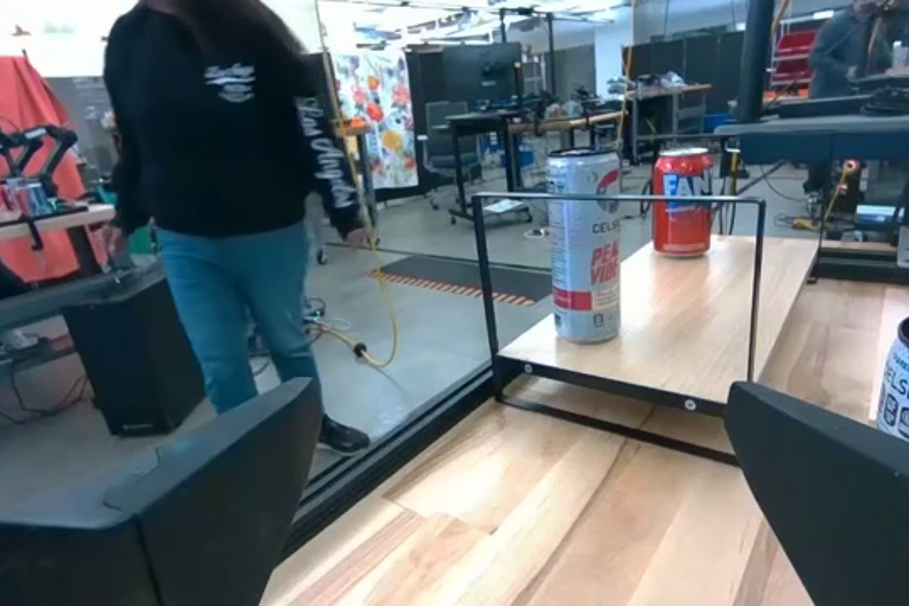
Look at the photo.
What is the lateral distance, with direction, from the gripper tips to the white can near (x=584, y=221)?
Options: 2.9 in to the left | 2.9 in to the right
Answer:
2.9 in to the right
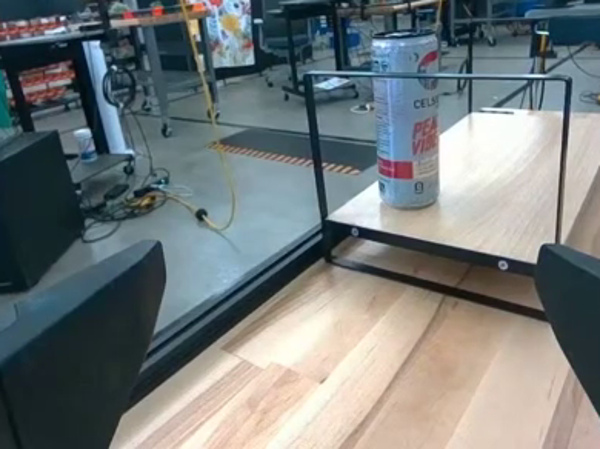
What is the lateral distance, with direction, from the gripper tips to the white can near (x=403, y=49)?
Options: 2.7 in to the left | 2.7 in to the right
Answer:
2.7 in to the right
